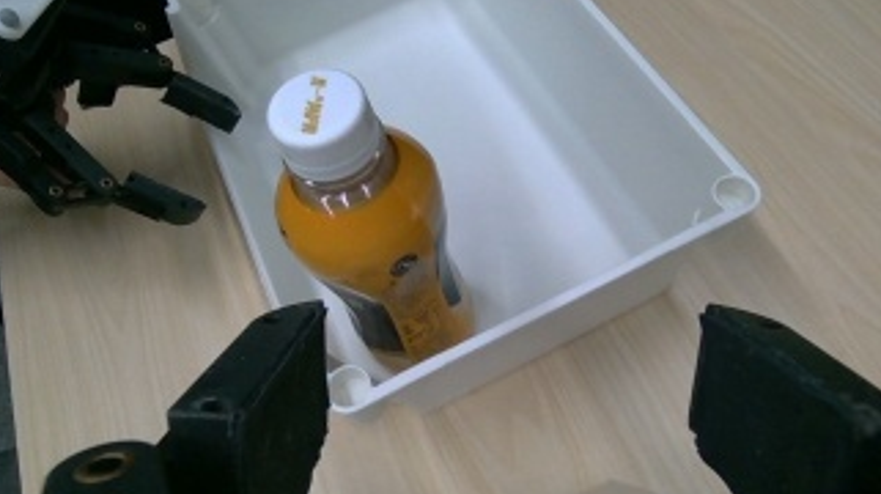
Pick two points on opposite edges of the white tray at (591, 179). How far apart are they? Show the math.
Physical span ≈ 21.8 cm
Edges: (242, 220), (618, 33)
Apparent span = √((618 − 242)² + (220 − 33)²) = 420 px
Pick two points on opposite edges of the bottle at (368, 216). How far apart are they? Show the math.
Physical span ≈ 5.3 cm
Edges: (288, 238), (442, 197)
Apparent span = √((442 − 288)² + (238 − 197)²) = 159 px
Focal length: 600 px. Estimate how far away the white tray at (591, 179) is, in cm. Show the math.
Distance from the camera = focal length × physical span ÷ apparent span = 600 × 21.8 ÷ 420 = 31.1 cm
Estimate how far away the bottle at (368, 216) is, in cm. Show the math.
Distance from the camera = focal length × physical span ÷ apparent span = 600 × 5.3 ÷ 159 = 20.0 cm
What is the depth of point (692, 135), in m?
0.259
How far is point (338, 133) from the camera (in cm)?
16.6
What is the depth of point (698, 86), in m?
0.366
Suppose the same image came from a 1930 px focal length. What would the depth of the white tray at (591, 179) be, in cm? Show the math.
Distance from the camera = focal length × physical span ÷ apparent span = 1930 × 21.8 ÷ 420 = 100.2 cm
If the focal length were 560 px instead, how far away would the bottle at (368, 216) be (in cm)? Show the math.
Distance from the camera = focal length × physical span ÷ apparent span = 560 × 5.3 ÷ 159 = 18.7 cm
